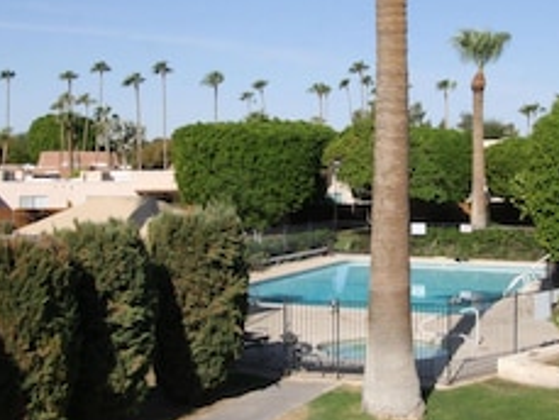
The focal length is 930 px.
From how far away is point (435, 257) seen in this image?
136 feet

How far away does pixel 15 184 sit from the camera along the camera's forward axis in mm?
59713

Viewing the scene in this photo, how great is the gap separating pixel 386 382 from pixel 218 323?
124 inches

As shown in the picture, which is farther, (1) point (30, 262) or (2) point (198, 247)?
(2) point (198, 247)

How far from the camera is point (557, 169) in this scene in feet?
94.1

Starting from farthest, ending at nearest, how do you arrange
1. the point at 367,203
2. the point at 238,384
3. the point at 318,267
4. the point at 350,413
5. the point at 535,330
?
the point at 367,203
the point at 318,267
the point at 535,330
the point at 238,384
the point at 350,413

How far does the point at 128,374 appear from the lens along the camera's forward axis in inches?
548

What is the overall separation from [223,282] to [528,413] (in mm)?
5606

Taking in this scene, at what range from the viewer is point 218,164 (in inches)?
1805

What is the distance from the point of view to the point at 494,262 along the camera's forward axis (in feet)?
130

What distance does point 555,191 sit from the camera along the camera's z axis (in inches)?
1127

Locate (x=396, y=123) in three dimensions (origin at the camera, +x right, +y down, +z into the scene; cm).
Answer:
(188, -137, 1457)

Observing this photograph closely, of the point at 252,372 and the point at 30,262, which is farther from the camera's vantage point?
the point at 252,372

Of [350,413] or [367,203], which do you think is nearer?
[350,413]

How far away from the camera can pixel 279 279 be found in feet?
118

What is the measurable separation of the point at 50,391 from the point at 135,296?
2186 mm

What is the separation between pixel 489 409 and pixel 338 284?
20865mm

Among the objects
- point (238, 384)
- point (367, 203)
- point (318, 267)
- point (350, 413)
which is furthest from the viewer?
point (367, 203)

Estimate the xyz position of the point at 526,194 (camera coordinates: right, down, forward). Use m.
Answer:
(8.31, -0.53, 30.55)

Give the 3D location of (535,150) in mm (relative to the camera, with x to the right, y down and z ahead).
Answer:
(8302, -1926, 29298)

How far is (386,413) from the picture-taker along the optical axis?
580 inches

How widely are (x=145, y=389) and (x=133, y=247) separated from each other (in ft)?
7.16

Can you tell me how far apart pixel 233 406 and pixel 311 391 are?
1515mm
